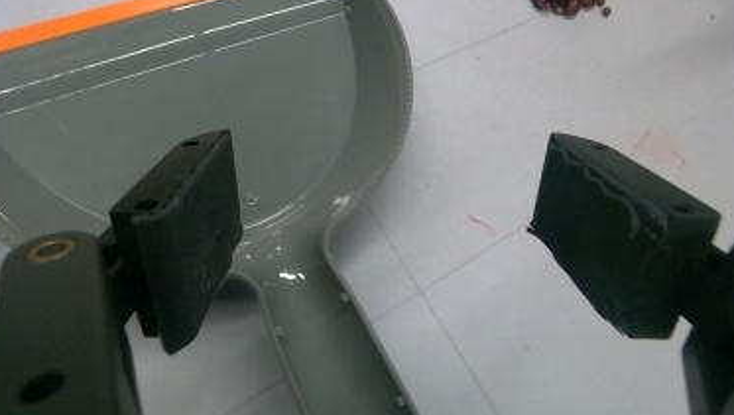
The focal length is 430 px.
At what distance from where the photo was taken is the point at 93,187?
0.164 metres

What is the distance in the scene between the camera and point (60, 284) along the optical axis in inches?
2.43

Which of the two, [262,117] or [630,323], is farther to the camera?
[262,117]

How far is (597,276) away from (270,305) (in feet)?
0.359

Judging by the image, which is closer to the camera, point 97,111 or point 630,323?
point 630,323

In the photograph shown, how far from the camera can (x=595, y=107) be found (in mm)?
219

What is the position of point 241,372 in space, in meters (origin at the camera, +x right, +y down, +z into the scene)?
(-0.044, 0.058, 0.150)

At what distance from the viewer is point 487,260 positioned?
0.180 metres

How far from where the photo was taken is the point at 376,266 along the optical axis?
172 mm

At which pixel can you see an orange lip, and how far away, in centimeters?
[132, 8], 19.5 centimeters

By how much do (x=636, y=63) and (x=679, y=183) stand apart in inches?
2.84

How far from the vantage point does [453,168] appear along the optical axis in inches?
7.60

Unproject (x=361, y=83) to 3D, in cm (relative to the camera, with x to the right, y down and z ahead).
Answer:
(-0.3, -5.8, 19.9)

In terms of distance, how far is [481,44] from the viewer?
22.2cm

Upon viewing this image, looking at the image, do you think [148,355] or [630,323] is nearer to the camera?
[630,323]

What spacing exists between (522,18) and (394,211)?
0.456 feet

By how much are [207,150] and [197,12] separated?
142mm

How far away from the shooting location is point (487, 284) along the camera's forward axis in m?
0.176
